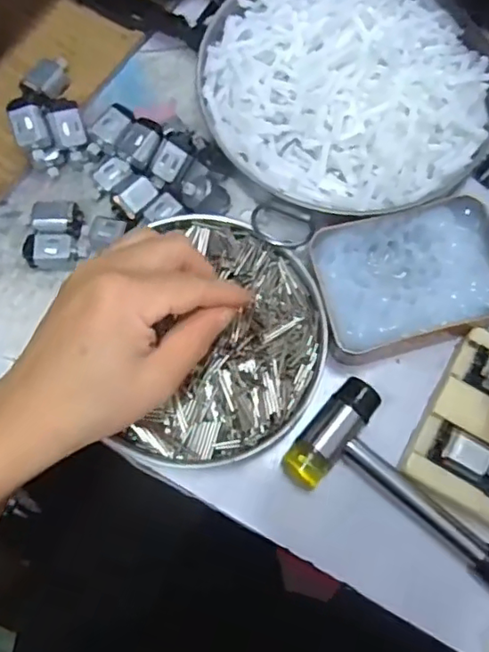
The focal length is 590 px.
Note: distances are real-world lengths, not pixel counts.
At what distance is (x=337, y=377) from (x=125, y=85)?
0.751 ft

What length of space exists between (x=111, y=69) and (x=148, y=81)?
0.082ft

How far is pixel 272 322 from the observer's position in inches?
12.47

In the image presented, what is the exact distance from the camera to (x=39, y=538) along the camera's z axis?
0.466m

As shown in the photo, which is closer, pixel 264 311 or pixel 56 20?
pixel 264 311

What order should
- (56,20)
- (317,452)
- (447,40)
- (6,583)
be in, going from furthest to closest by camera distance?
(6,583) > (56,20) > (447,40) > (317,452)

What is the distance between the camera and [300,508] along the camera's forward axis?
31.9 centimetres

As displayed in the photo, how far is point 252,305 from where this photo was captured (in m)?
0.321

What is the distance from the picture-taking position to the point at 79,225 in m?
0.344

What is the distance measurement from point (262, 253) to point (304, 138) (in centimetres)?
8.2

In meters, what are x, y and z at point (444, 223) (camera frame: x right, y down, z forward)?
(0.114, -0.059, 0.326)

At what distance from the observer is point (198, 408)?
309 mm

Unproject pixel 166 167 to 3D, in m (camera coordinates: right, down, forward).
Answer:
(-0.044, -0.090, 0.331)

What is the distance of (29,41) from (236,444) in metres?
0.292

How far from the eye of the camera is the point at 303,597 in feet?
1.424

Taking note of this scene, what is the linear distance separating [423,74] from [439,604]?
29.0 centimetres

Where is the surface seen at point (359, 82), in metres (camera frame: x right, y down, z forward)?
(0.068, -0.144, 0.339)

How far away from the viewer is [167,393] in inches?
10.38

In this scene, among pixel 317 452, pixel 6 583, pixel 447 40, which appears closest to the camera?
pixel 317 452

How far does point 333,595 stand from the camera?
1.422 ft

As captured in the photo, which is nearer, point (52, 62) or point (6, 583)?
point (52, 62)

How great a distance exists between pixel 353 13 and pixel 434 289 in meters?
0.177

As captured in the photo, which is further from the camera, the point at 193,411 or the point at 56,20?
the point at 56,20
